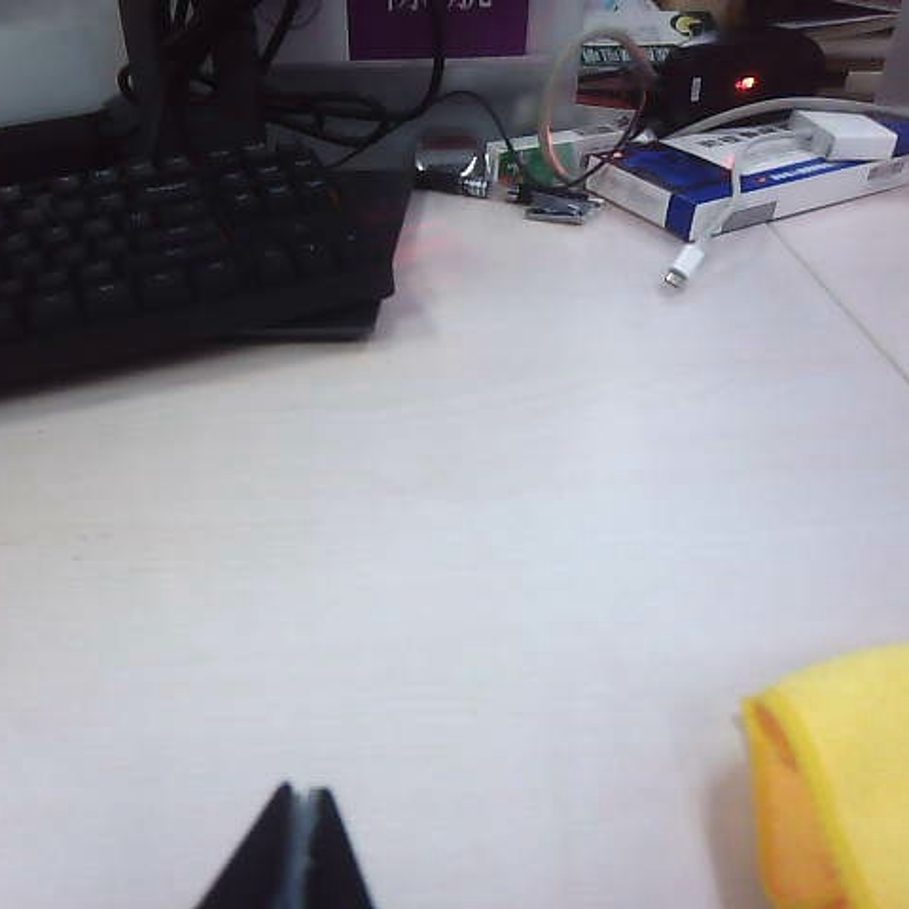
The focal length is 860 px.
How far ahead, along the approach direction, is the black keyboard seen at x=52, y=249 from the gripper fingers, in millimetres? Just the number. 335
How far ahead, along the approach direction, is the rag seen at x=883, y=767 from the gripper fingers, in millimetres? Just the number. 75
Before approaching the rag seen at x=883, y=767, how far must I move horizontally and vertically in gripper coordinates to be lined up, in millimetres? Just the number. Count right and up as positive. (122, -79)
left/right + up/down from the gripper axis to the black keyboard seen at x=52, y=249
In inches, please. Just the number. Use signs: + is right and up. (-6.0, -1.2)
